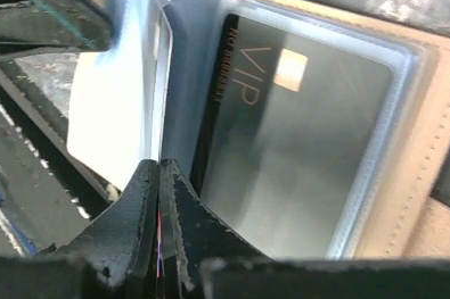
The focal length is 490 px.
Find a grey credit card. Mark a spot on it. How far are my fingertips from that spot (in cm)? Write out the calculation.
Where the fingertips would meet: pixel (160, 168), depth ≈ 14.9 cm
Grey credit card: pixel (299, 93), depth ≈ 15.2 cm
Forward = object depth - fingertip depth = 15.2 - 14.9 = 0.3 cm
Right of the fingertips ≈ 4.3 cm
Down from the fingertips ≈ -2.3 cm
Straight-line distance = √(forward² + right² + down²) = √(0.3² + 4.3² + (-2.3)²) = 4.9 cm
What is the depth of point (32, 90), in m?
0.29
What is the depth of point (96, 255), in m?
0.08
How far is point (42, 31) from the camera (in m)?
0.20
